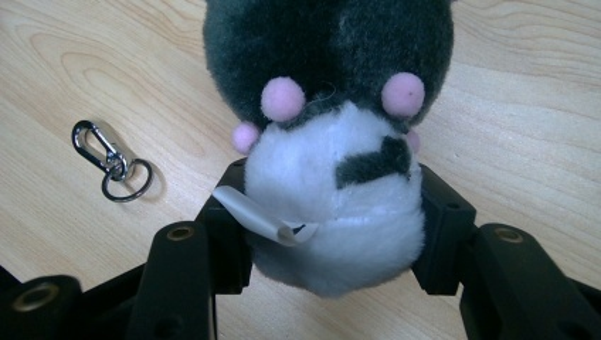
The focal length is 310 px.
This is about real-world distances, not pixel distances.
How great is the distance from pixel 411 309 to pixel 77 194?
0.21m

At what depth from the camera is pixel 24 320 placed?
1.92 inches

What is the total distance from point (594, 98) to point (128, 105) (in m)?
0.26

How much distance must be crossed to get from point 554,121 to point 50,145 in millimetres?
298

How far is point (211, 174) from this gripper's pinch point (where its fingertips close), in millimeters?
93

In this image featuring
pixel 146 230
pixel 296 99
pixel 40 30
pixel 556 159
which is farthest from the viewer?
pixel 40 30

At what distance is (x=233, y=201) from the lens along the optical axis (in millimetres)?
74

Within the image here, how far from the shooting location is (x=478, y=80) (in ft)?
0.53

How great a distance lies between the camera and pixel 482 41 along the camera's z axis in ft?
0.54

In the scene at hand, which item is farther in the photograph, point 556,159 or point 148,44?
point 148,44

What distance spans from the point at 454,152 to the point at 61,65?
9.92 inches

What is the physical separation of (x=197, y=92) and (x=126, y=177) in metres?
0.07

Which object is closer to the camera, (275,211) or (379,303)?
(275,211)

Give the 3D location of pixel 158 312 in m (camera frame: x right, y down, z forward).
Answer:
(-0.022, 0.022, 0.048)

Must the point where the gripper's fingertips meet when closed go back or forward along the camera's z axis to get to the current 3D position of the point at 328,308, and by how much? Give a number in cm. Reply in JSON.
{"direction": "forward", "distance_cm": 5.4}

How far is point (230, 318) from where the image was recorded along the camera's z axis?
0.17 meters

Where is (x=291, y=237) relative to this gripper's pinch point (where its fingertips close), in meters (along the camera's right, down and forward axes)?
(-0.011, 0.008, -0.045)

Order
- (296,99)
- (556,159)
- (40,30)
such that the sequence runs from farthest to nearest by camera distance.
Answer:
(40,30) → (556,159) → (296,99)

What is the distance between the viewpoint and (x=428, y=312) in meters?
0.16

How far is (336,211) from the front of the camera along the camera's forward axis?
6.4 cm

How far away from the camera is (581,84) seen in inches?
6.09

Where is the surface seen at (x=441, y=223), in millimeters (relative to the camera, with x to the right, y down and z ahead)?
(34, 13, 73)

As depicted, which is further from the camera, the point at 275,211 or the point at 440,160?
the point at 440,160

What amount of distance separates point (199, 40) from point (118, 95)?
0.06m

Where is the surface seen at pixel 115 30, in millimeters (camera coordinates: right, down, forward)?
(-121, -91, 200)

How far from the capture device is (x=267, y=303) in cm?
17.2

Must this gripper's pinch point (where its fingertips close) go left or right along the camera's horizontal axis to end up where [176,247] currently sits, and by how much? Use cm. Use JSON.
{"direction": "left", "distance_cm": 3.5}
